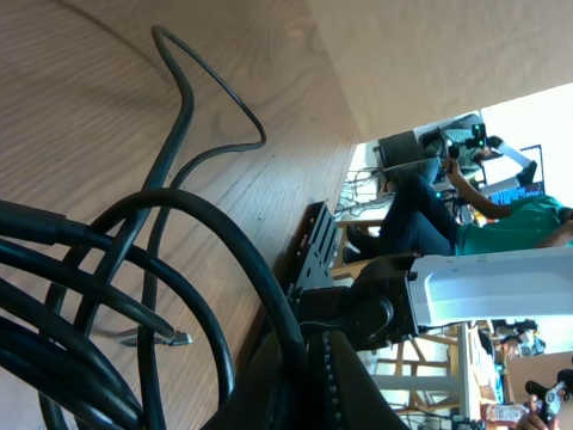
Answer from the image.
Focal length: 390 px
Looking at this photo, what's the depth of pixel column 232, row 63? ~49.1 centimeters
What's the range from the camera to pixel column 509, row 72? ~73.7 centimeters
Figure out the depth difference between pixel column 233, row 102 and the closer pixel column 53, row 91 ~19.7 centimeters
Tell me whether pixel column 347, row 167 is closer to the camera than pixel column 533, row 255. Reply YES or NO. NO
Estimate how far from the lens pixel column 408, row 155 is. ~334.2 centimeters
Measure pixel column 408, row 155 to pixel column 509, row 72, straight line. ~269.1 centimeters
